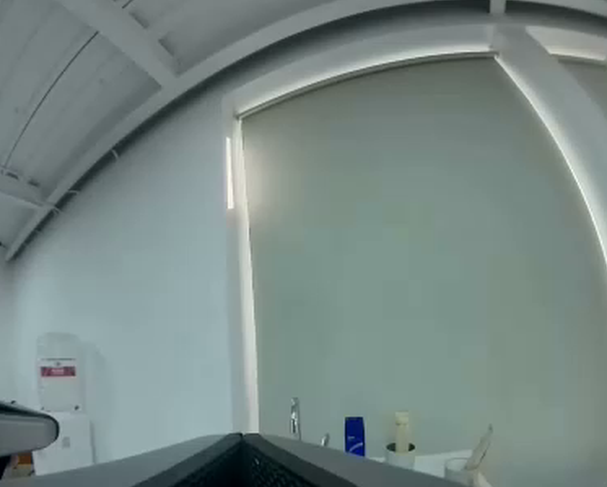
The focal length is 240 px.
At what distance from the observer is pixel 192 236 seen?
979 millimetres

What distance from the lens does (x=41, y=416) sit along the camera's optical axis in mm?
92

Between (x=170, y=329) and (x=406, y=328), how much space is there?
88.7 centimetres

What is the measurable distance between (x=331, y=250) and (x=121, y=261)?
1072 millimetres

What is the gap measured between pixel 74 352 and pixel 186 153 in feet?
4.072

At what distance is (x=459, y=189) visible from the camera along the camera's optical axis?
0.907 m

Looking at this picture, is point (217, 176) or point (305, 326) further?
point (217, 176)

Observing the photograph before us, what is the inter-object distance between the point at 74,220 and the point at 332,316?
2.080 meters

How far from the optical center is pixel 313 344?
2.728 feet

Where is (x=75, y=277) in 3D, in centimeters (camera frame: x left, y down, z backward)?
(152.0, 14.5, -122.2)

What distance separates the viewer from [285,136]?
4.067 ft

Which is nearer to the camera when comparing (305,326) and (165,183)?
(305,326)

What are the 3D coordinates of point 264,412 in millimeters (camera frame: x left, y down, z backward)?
(127, 629, -768)

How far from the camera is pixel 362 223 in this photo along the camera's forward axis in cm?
95.7

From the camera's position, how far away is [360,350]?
785 mm

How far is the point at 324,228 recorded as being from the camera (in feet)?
3.250

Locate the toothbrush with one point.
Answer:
[479, 447]

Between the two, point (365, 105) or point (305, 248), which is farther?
point (365, 105)
